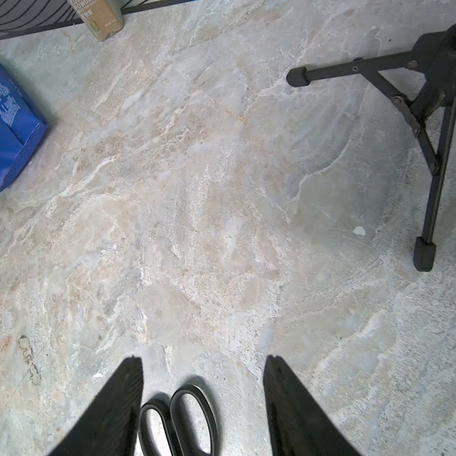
the black-handled scissors ahead of fingertips along the gripper's axis: 2 in
pre-approach end effector alignment for the black-handled scissors: 1 in left and 6 in down
